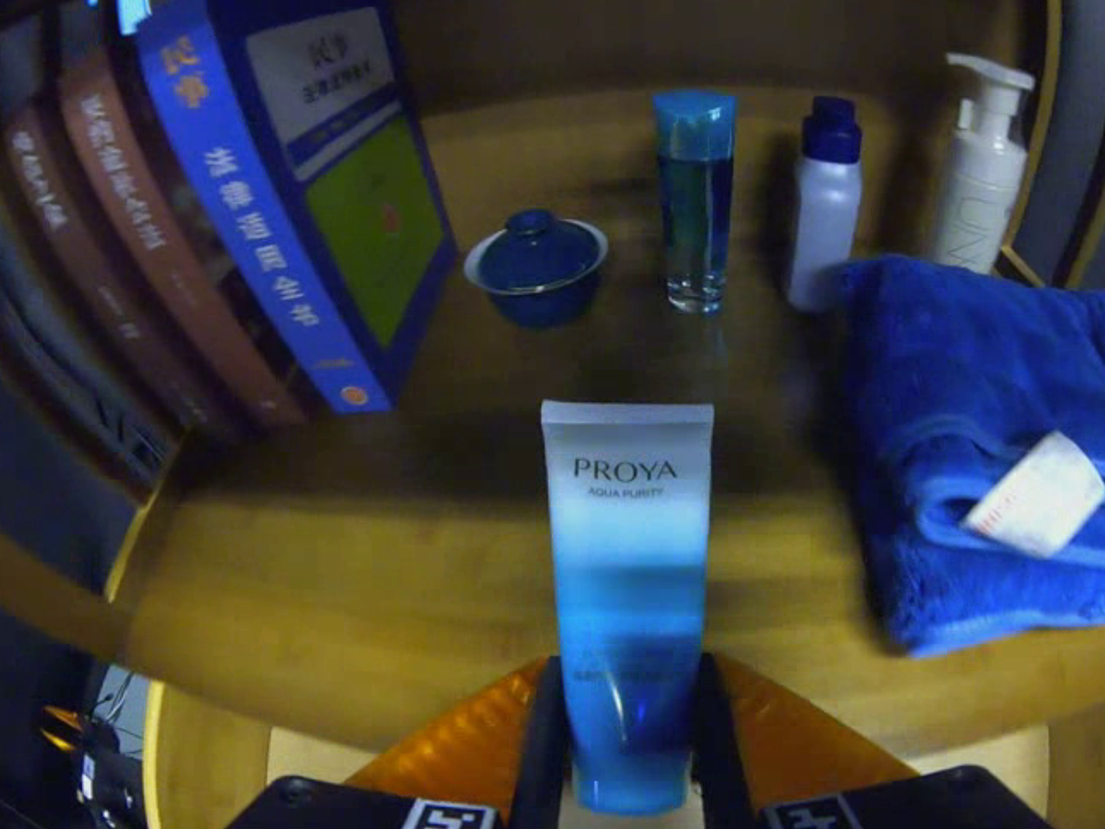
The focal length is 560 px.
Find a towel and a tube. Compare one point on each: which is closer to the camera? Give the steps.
Towel: at (996, 362), depth ≈ 16.9 cm
Tube: at (622, 447), depth ≈ 10.4 cm
Depths: 10.4 < 16.9
Closer: tube
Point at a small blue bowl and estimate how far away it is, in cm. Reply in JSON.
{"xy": [530, 262], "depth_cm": 26.9}
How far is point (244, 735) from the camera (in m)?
0.16
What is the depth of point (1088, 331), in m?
0.19
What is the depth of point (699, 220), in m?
0.26
